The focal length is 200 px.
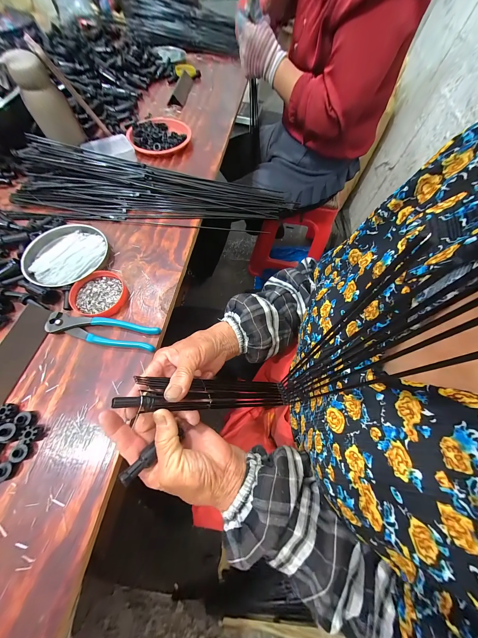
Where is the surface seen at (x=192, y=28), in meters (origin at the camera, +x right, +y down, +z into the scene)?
(-0.168, -1.044, 0.728)

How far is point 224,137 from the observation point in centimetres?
65.4

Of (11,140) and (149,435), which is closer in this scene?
(149,435)

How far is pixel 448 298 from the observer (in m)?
0.128

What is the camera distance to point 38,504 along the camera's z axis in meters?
0.227

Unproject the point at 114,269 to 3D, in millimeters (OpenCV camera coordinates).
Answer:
(-222, -88, 359)

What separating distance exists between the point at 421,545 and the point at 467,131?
28.3 centimetres

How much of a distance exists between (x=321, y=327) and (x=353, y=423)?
0.100 meters

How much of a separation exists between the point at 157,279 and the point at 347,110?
23.67 inches

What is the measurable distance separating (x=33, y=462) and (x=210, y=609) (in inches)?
38.71

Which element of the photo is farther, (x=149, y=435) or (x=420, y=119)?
(x=420, y=119)

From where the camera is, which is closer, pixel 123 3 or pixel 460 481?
pixel 460 481

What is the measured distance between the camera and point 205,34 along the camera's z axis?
739mm

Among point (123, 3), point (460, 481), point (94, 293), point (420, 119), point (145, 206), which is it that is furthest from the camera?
point (420, 119)

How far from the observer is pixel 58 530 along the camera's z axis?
0.220 m

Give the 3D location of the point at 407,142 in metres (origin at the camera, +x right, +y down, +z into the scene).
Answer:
(0.855, -0.897, 1.027)

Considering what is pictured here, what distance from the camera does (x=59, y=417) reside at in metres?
0.264

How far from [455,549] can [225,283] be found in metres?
1.276

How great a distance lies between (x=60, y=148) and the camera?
0.411 m

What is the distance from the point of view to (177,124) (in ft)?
1.786

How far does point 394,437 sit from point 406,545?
5.9 centimetres

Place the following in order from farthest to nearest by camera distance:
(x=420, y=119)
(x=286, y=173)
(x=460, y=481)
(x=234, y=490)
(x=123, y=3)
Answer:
(x=420, y=119) > (x=123, y=3) > (x=286, y=173) > (x=234, y=490) > (x=460, y=481)

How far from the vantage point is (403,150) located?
105.8 centimetres
